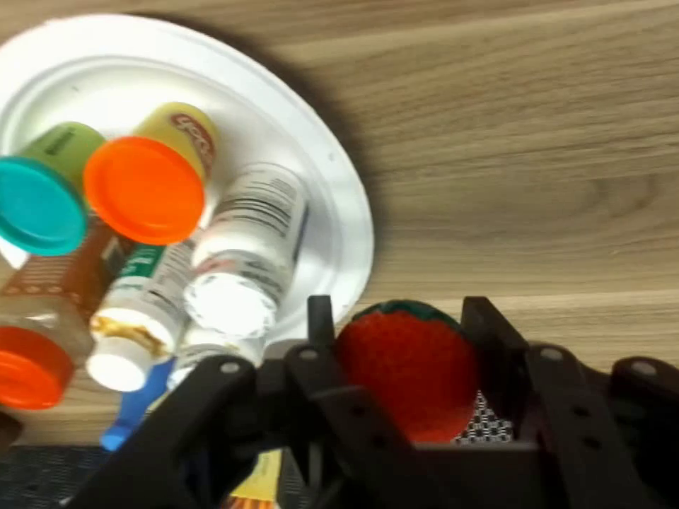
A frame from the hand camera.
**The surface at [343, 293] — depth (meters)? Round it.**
It's 0.30 meters away.

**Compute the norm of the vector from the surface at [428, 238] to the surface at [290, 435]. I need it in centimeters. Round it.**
Roughly 19 centimeters.

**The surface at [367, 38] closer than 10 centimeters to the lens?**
no

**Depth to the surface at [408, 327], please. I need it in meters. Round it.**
0.15 meters.

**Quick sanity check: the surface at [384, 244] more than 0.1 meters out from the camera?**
yes

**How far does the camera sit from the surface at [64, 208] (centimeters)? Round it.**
The surface at [64, 208] sits about 23 centimeters away.

